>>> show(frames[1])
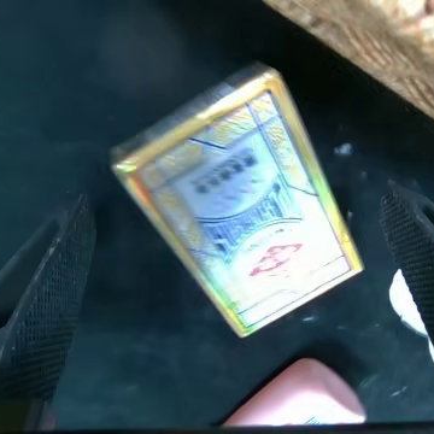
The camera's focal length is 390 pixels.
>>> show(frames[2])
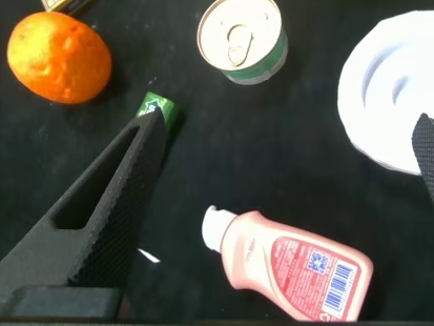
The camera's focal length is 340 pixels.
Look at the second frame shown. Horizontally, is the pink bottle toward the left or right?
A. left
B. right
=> B. right
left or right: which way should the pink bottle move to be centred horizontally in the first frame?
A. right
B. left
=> B. left
